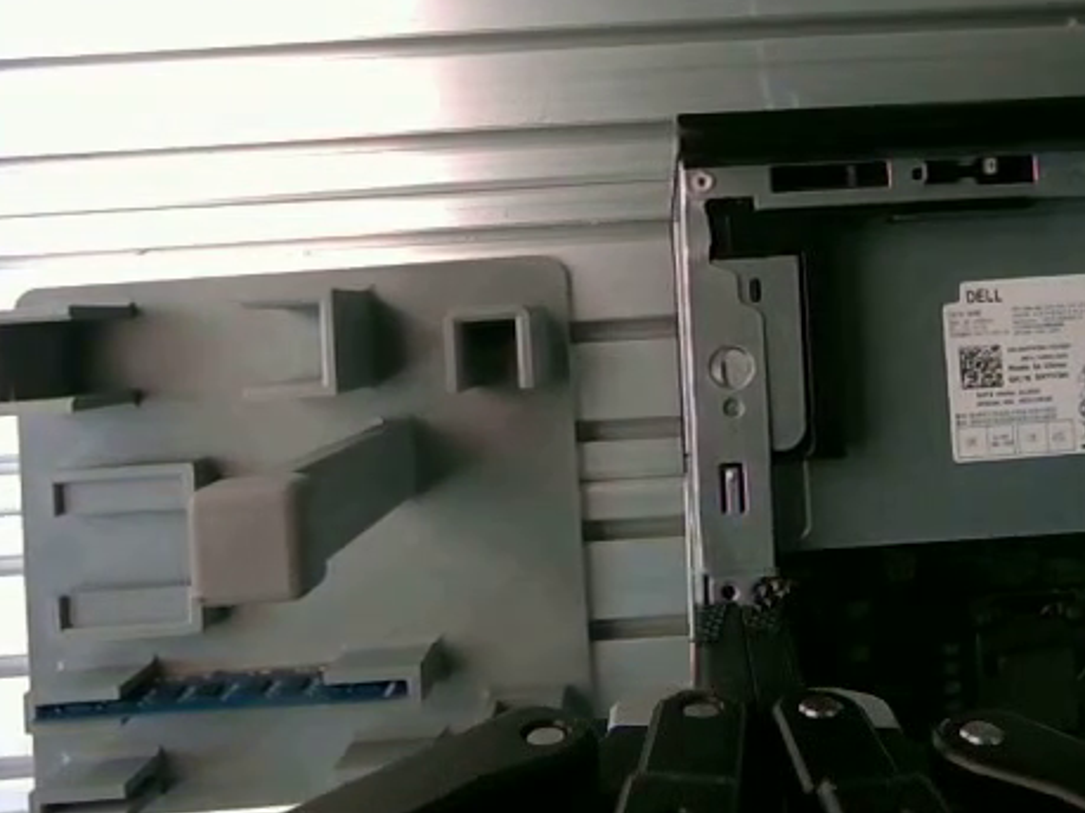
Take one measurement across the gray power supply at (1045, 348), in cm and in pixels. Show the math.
Actual span ≈ 7.7 cm
Opposite edges: (1037, 205), (1057, 531)
Apparent span = √((1057 - 1037)² + (531 - 205)²) = 327 px
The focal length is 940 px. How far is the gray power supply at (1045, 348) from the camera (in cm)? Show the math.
Depth = focal length · actual span / apparent span = 940 · 7.7 / 327 = 22.1 cm
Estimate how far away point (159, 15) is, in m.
0.377
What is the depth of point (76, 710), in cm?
33.8
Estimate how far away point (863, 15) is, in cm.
38.1
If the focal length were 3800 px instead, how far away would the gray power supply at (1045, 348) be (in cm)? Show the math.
Depth = focal length · actual span / apparent span = 3800 · 7.7 / 327 = 89.5 cm
